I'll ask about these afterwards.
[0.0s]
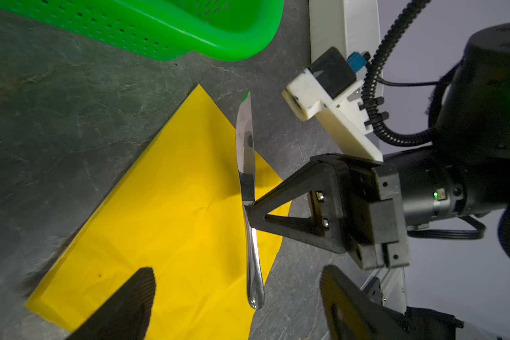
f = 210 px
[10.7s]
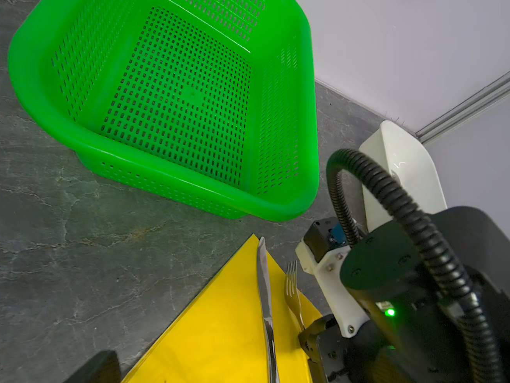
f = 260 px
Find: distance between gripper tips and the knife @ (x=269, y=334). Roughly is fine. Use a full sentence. Measured at the fingertips, my distance to the knife @ (x=269, y=334) is 210 millimeters.
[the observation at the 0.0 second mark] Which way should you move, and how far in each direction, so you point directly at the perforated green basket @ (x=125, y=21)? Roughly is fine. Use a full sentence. The alignment correction needed for the perforated green basket @ (x=125, y=21) in the end effector's frame is 45 millimeters to the left and 98 millimeters up.
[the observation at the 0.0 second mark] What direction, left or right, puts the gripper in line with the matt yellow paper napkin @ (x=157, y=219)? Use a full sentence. To line up with the matt yellow paper napkin @ (x=157, y=219), the gripper must shift left.
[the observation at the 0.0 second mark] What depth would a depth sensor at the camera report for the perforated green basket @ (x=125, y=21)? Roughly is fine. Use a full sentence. In camera coordinates, the perforated green basket @ (x=125, y=21) has a depth of 90 millimeters.
